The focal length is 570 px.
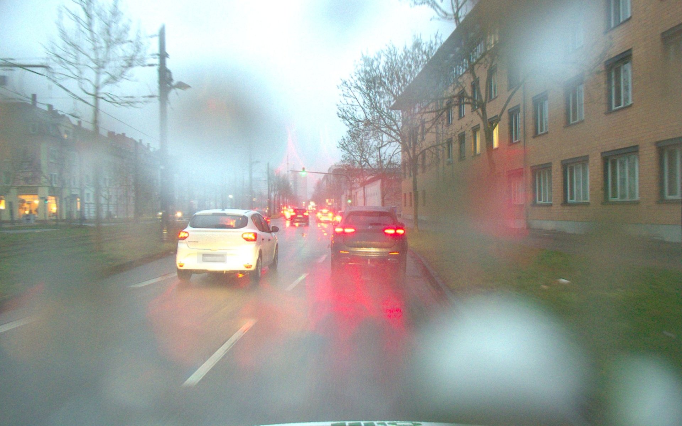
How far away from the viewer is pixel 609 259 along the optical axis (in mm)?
13022

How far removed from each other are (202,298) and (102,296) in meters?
1.79

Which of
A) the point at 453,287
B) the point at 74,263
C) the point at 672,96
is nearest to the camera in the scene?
the point at 453,287

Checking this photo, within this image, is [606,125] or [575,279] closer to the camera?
[575,279]

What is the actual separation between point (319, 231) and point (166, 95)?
12.8 meters

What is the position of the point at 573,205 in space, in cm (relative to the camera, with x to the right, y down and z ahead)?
(1053, -17, 2660)

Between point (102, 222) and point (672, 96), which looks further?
point (672, 96)

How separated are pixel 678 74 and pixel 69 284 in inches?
812

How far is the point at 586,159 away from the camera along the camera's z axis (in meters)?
25.8

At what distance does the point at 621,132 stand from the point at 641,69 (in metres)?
2.50

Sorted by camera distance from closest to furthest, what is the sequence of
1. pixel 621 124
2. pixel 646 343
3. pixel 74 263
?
pixel 646 343, pixel 74 263, pixel 621 124

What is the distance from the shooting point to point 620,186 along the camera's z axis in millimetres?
23147

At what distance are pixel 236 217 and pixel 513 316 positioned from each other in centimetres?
588

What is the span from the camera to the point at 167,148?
22945 mm

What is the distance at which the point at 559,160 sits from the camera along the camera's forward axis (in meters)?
27.9

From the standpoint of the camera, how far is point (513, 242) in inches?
786

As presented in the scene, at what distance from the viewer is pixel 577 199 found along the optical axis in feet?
88.5

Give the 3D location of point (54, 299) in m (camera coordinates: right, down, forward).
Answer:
(-5.03, 1.47, 9.89)

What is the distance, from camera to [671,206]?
19.5 metres

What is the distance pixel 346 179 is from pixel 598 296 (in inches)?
242

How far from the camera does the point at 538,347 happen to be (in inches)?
230

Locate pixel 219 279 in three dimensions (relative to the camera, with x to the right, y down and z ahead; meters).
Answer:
(-2.45, 1.28, 11.08)

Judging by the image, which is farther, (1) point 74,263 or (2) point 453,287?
(1) point 74,263
